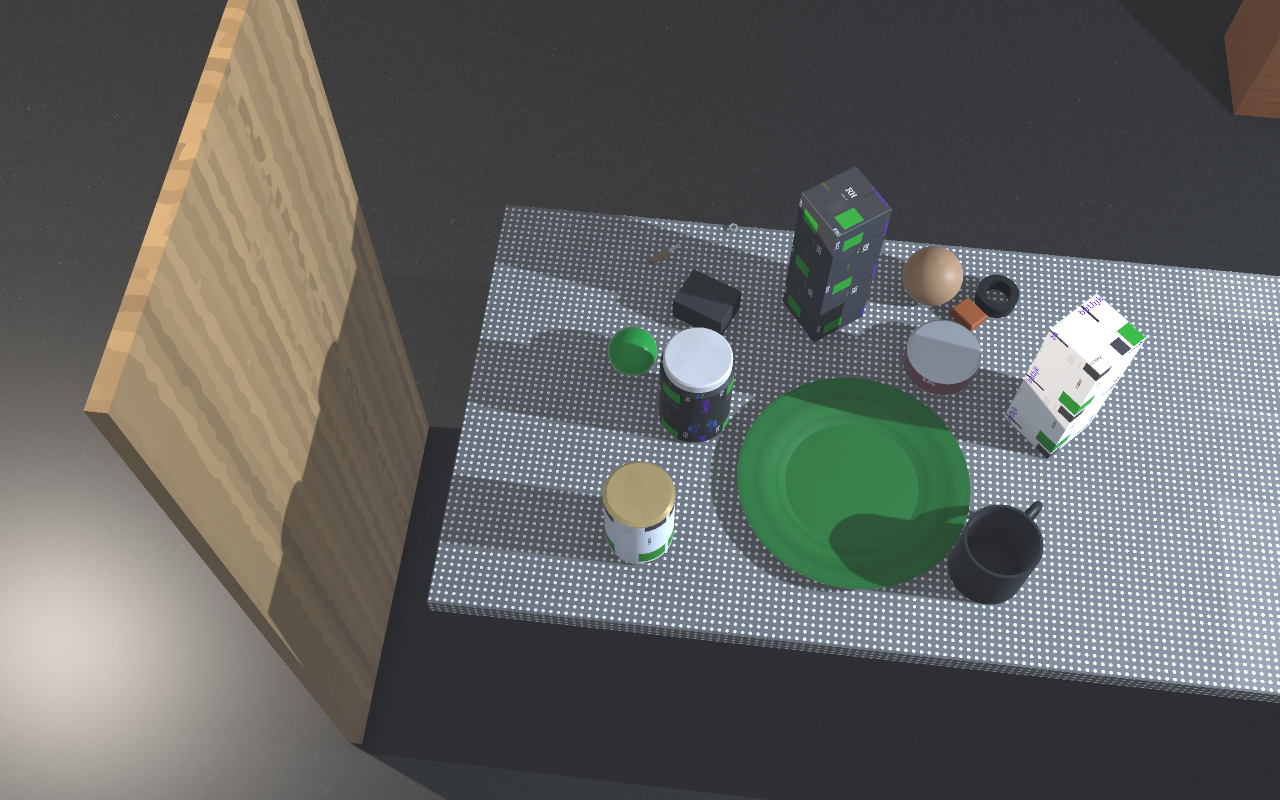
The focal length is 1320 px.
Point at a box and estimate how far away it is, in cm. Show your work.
Position in the image: (835, 252)
Edges: (792, 246), (877, 261)
Apparent size = sqrt((877 - 792)^2 + (261 - 246)^2) = 86 px
True size ≈ 9.5 cm
Distance from the camera = focal length * true size / apparent size = 1320 * 9.5 / 86 = 145.8 cm
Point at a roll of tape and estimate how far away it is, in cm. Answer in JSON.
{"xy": [1001, 286], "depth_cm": 157.9}
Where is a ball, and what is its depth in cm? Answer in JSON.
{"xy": [632, 351], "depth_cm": 148.6}
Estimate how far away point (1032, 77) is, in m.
2.625
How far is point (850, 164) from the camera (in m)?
2.523
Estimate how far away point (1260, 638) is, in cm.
138.3
